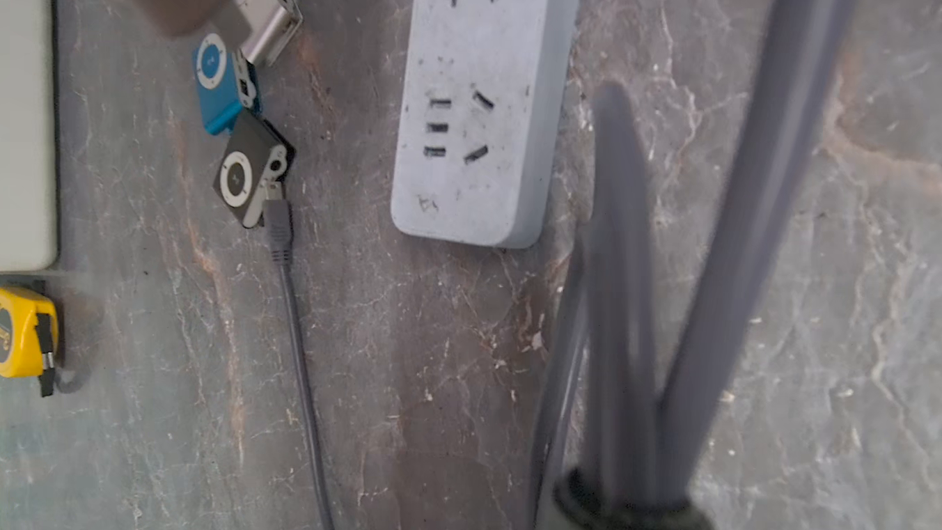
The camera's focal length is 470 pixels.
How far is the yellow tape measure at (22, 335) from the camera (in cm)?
30.1
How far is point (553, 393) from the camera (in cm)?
15.3
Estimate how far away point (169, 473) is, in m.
0.271
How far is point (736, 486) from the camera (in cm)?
12.8
